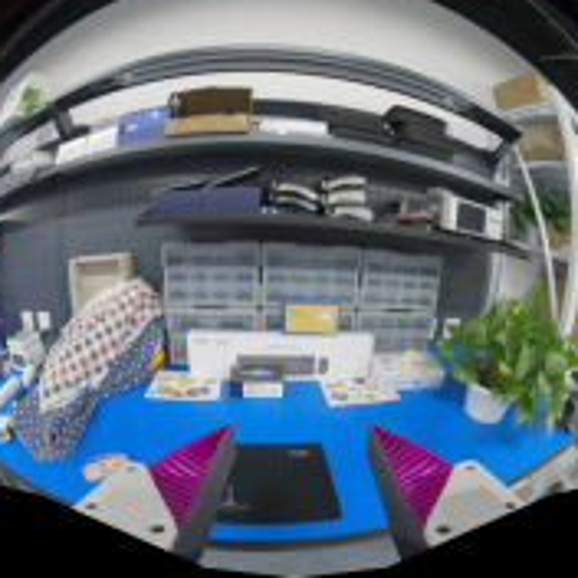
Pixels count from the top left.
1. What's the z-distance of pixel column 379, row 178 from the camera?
0.928 metres
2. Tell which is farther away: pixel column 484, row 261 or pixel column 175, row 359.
Pixel column 484, row 261
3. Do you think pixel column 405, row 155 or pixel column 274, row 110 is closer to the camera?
Pixel column 405, row 155
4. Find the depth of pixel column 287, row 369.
0.815 metres
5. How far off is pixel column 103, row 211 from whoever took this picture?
0.890 metres
